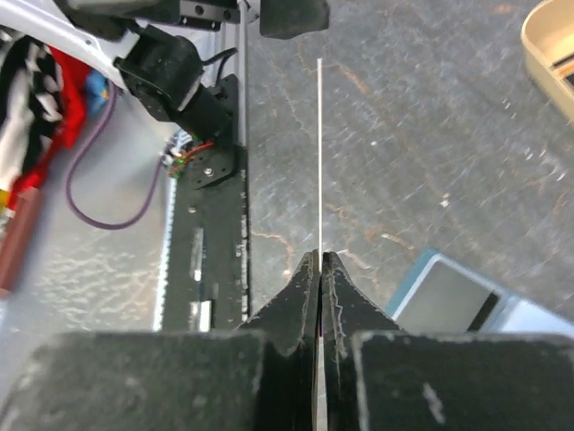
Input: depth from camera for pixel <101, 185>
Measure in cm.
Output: 69.4 cm
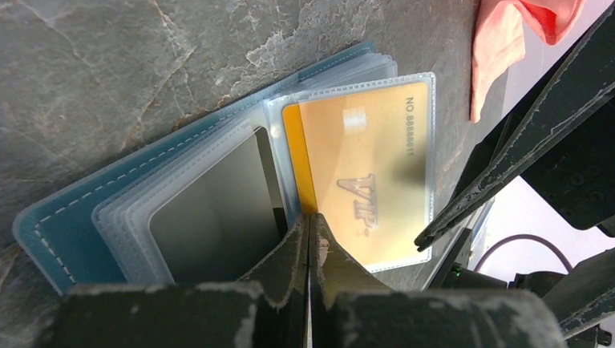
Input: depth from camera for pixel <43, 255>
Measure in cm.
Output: 7.7 cm
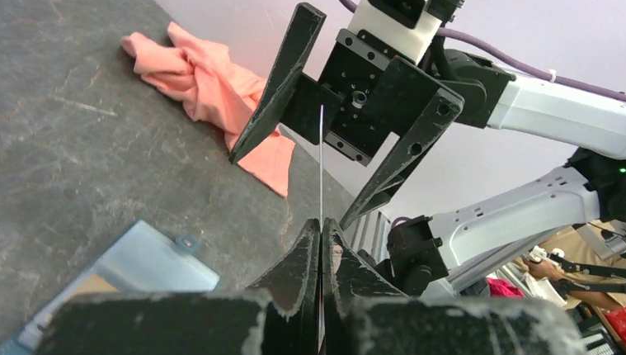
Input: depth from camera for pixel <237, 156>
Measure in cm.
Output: 25.9 cm
